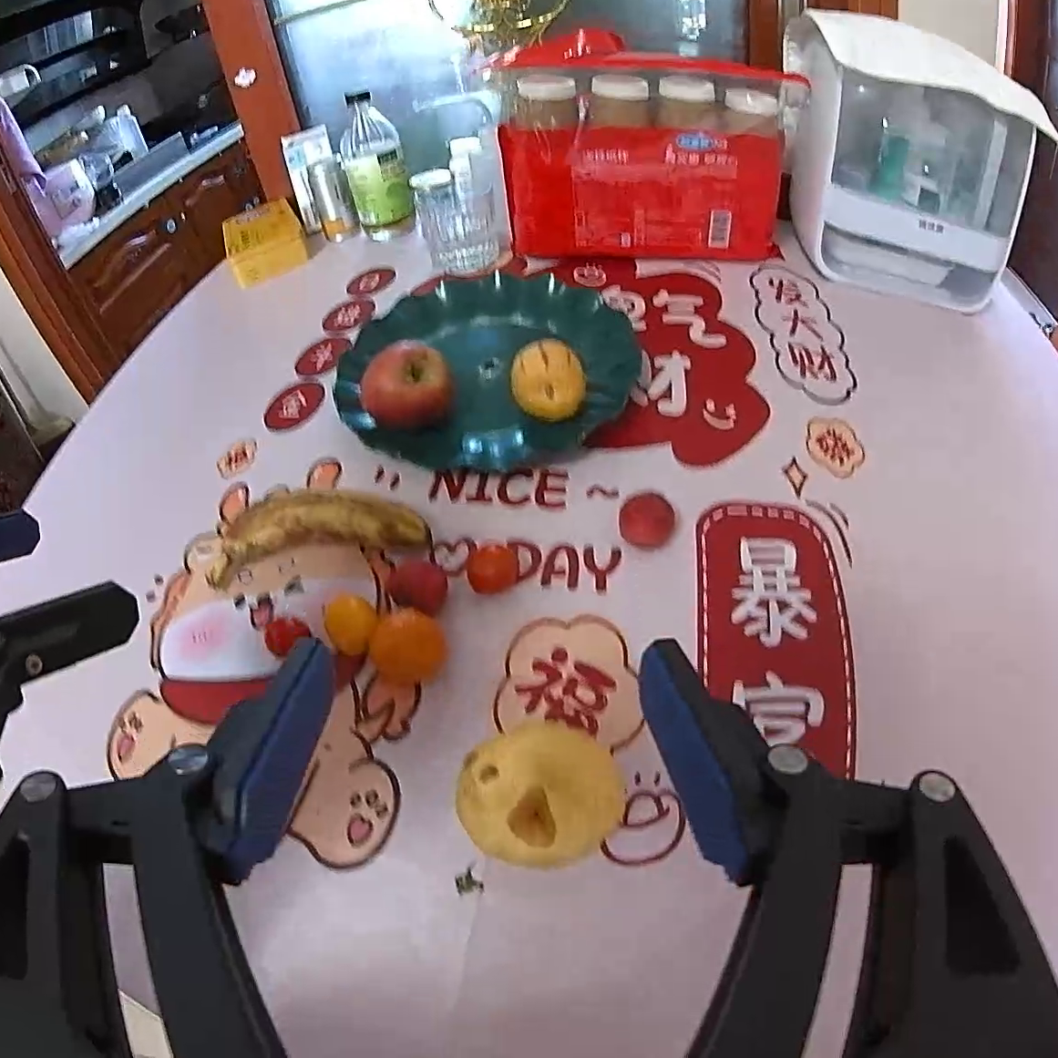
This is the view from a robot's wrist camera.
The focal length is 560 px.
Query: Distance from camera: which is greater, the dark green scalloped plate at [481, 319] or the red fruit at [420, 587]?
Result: The dark green scalloped plate is more distant.
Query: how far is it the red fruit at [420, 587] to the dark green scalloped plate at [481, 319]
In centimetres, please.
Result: My estimate is 27.7 centimeters.
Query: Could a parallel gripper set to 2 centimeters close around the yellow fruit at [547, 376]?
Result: No.
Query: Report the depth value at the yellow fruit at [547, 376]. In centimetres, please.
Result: About 36.1 centimeters.
